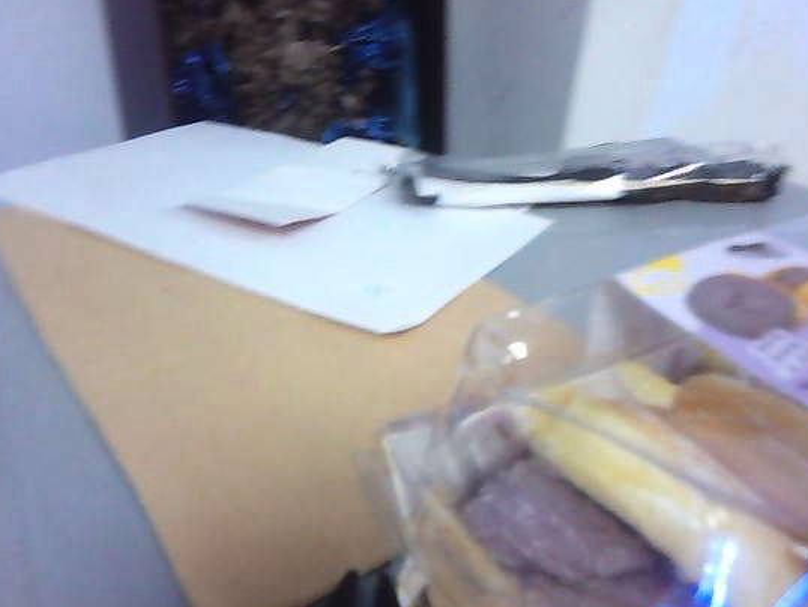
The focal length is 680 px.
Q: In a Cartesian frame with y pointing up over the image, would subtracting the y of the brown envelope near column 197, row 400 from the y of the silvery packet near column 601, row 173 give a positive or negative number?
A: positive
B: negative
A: A
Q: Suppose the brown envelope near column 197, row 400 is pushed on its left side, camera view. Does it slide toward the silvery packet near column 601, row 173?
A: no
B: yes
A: B
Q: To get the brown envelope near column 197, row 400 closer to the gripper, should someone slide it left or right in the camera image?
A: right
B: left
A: A
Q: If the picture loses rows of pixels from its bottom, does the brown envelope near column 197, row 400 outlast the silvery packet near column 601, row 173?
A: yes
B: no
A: B
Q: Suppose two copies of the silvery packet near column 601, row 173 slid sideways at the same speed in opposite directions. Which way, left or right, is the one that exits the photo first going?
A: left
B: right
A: B
